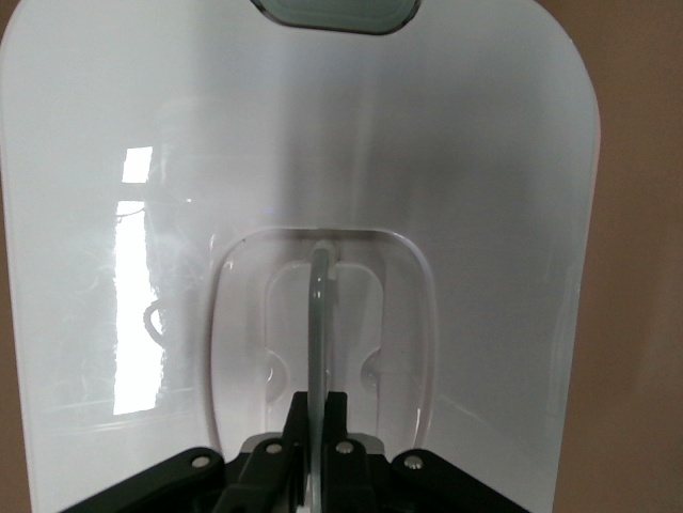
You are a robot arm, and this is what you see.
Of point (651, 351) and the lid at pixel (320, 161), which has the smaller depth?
The lid at pixel (320, 161).
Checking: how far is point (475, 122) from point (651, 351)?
28.1cm.
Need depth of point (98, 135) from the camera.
18.8cm.
